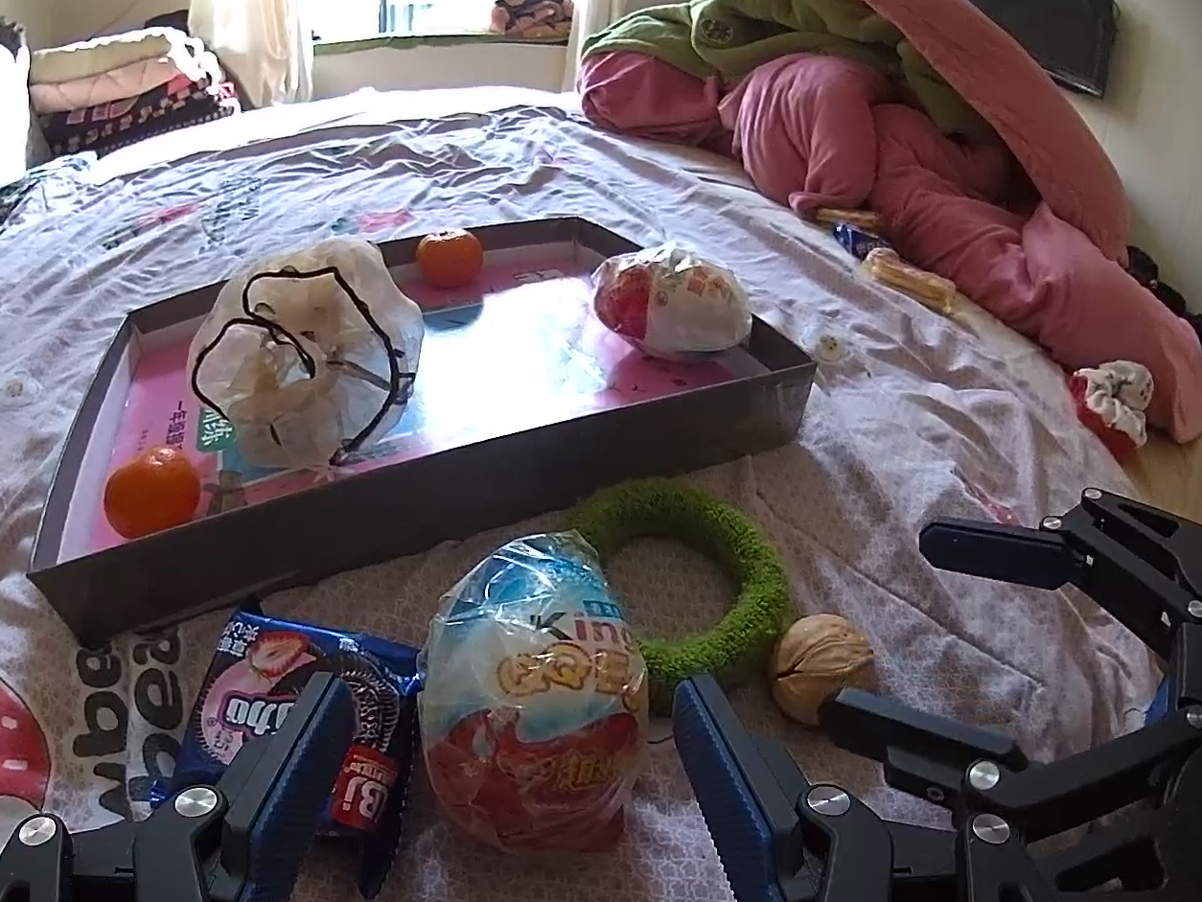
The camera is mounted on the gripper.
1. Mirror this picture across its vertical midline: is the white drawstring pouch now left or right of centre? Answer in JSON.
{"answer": "right"}
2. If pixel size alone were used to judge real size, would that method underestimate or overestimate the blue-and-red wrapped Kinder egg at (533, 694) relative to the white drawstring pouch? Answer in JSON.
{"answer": "overestimate"}
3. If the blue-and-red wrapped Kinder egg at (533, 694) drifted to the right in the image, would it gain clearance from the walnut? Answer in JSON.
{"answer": "no"}
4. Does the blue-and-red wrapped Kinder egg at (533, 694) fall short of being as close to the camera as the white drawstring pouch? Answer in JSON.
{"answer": "no"}
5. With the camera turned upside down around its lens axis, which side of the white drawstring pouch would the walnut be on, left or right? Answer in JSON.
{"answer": "left"}
